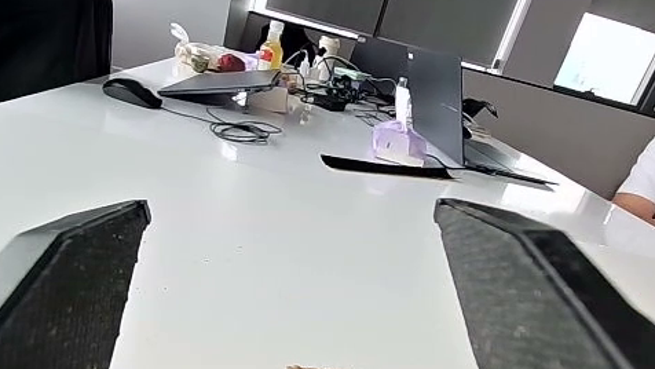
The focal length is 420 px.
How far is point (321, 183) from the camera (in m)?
0.589
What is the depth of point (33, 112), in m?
0.566
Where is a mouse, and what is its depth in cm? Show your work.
Position in the image: (127, 90)
Opposite edges: (105, 83), (162, 100)
Size in the image = sqrt((162 - 105)^2 + (100 - 83)^2) = 59 px
True size: about 10.1 cm
Depth = focal length * true size / size in the image = 420 * 10.1 / 59 = 71.9 cm
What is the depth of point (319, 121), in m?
0.980
